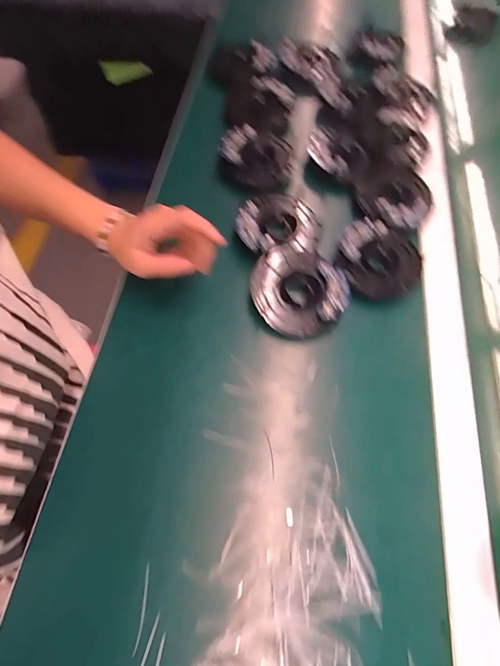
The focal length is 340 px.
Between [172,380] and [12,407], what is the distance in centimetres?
13.2

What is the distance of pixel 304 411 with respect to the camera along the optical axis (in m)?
0.327

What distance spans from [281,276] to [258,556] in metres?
0.266

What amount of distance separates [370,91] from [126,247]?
0.454 m

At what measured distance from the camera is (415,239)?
1.353ft

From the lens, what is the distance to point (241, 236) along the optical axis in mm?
389

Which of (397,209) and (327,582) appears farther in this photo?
(397,209)

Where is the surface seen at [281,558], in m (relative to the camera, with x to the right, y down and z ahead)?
(0.027, 0.186, 0.281)

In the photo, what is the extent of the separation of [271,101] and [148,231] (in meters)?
0.329

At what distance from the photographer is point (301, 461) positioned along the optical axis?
31.2 centimetres

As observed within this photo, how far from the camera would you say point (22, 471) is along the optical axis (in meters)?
0.241

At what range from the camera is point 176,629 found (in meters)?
0.262

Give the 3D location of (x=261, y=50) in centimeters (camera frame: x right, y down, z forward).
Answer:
(1.7, -43.6, 52.2)

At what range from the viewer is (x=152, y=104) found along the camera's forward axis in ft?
2.849

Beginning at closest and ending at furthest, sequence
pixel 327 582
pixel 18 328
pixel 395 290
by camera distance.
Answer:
pixel 18 328 → pixel 327 582 → pixel 395 290

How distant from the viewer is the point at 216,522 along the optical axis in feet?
0.949

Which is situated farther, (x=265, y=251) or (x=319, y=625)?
(x=265, y=251)

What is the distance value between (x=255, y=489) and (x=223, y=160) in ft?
1.297

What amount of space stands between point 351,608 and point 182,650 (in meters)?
0.134

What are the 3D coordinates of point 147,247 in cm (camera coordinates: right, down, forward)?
(-9.7, -8.0, 31.9)

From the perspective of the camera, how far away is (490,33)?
722mm

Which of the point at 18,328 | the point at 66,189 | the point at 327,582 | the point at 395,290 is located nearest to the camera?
the point at 18,328

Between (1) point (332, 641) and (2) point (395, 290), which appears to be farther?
(2) point (395, 290)
